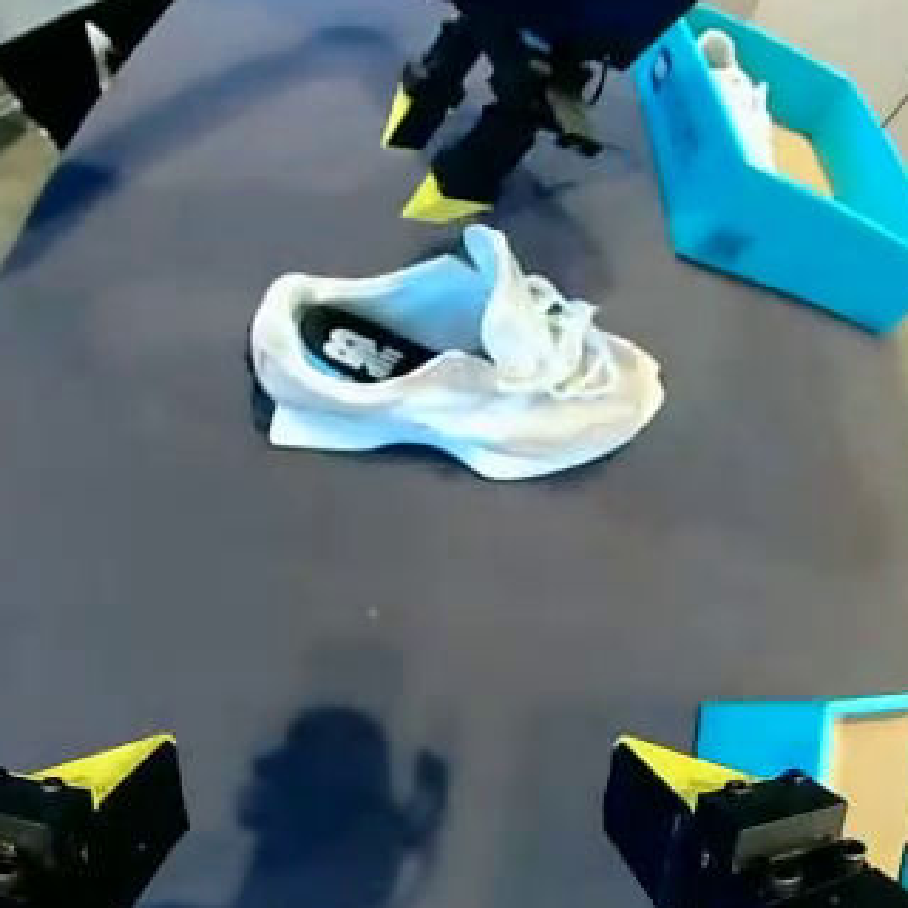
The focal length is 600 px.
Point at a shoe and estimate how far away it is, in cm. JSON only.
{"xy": [466, 358], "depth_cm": 31.6}
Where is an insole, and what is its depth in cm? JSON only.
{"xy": [361, 350], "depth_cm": 36.3}
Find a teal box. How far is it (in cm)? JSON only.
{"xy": [864, 256], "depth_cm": 40.1}
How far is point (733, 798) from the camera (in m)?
0.072
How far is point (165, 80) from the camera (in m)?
0.515
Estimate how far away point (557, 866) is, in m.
0.361
